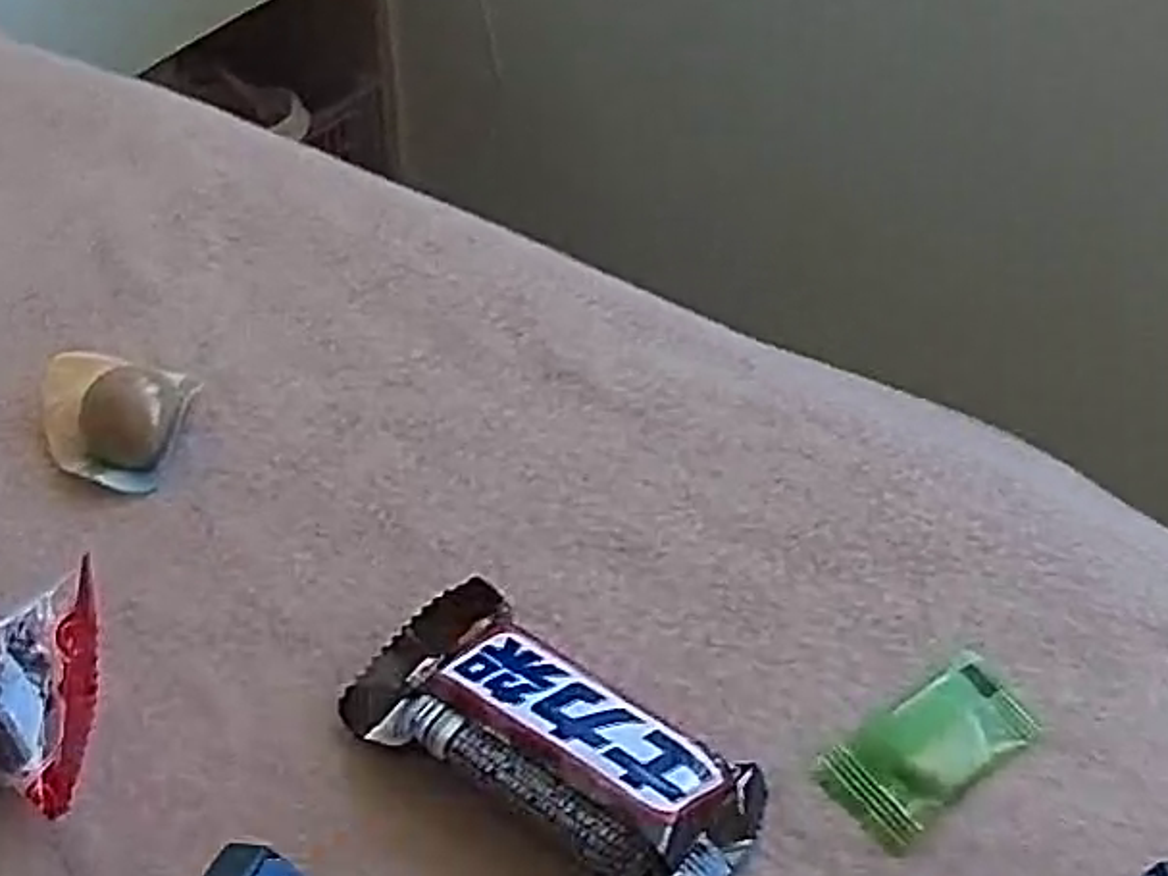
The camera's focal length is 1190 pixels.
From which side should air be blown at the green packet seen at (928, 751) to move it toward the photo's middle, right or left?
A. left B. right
B

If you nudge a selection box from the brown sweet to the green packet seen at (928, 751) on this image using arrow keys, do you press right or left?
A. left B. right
B

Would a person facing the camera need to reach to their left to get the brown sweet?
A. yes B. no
B

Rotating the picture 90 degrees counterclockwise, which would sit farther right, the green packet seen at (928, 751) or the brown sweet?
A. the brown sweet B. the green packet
B

